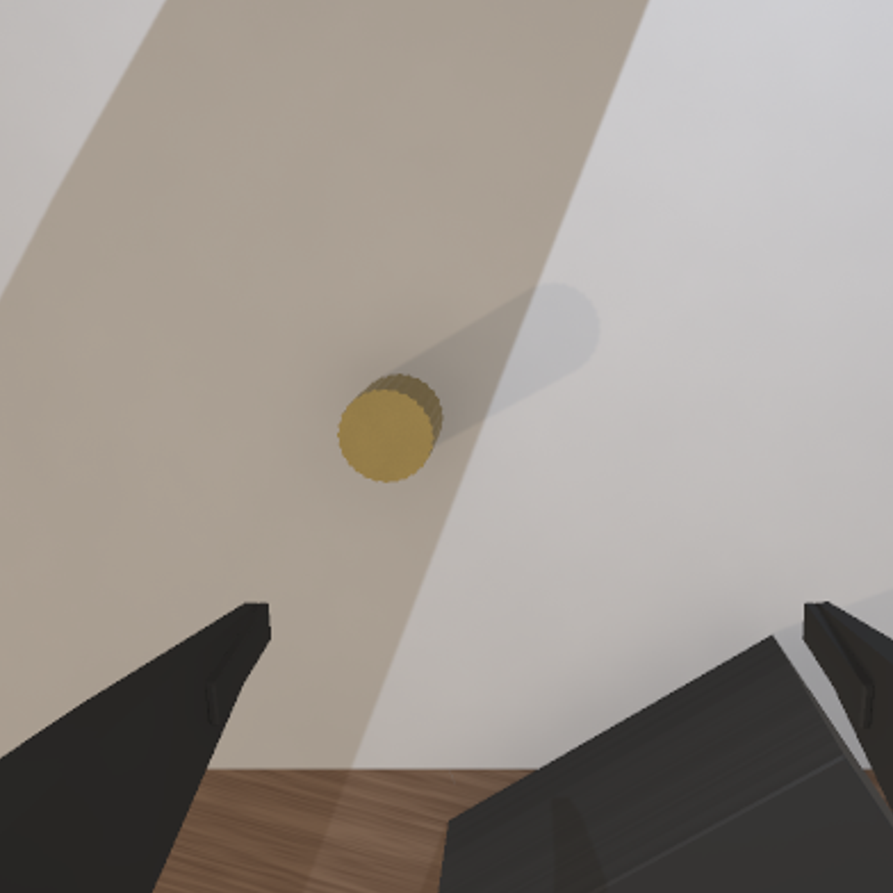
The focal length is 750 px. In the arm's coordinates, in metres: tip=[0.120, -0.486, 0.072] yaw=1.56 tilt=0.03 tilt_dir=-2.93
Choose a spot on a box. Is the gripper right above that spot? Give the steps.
Box: pixel (695, 853)
Where the gripper would land: (533, 421)
Offset right in the image: about 0.047 m
Offset up in the image: about -0.118 m
Image right, in the arm's axes = (cos(yaw), sin(yaw)) = (cos(1.56), sin(1.56)) = (0.011, 1.000)
Image up, in the arm's axes = (-sin(yaw), cos(yaw)) = (-1.000, 0.011)
Move = offset right * image right + offset up * image up = 0.047 * (0.011, 1.000) + (-0.118) * (-1.000, 0.011) = (0.119, 0.046) m
Goal = tip + move = (0.120, -0.486) + (0.119, 0.046) = (0.239, -0.440) m
Length of the move = sqrt(0.119^2 + 0.046^2) = 0.128 m
Lined up (within 0.02 m)? 0.128 >= 0.02, so no
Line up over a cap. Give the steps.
Cap: pixel (390, 429)
Where the gripper would land: (533, 421)
Offset right in the image: about -0.048 m
Offset up in the image: about 0.005 m
Image right, in the arm's axes = (cos(yaw), sin(yaw)) = (cos(1.56), sin(1.56)) = (0.011, 1.000)
Image up, in the arm's axes = (-sin(yaw), cos(yaw)) = (-1.000, 0.011)
Move = offset right * image right + offset up * image up = -0.048 * (0.011, 1.000) + 0.005 * (-1.000, 0.011) = (-0.006, -0.048) m
Goal = tip + move = (0.120, -0.486) + (-0.006, -0.048) = (0.114, -0.534) m
Length of the move = sqrt((-0.006)^2 + (-0.048)^2) = 0.048 m
Lined up before the move (within 0.02 m)? 0.048 >= 0.02, so no
